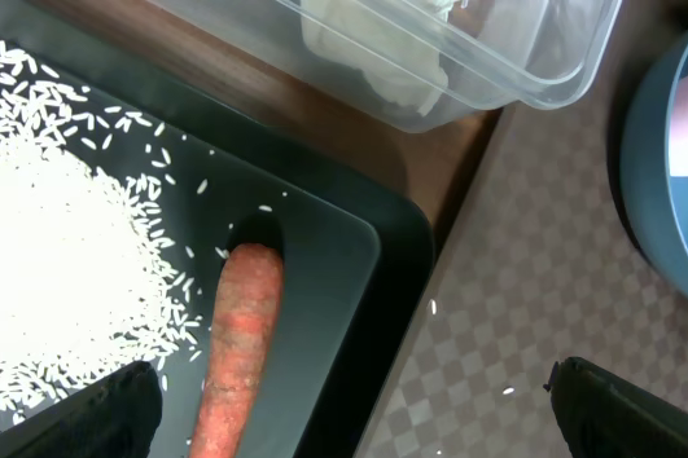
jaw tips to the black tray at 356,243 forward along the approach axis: 11.9 centimetres.
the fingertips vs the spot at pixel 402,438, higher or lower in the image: Higher.
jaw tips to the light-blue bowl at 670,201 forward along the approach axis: 13.3 centimetres.
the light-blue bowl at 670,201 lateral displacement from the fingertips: Right 16.7 centimetres.
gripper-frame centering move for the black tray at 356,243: Right 0.3 centimetres, then down 2.7 centimetres.
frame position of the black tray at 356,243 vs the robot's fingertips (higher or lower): Higher.
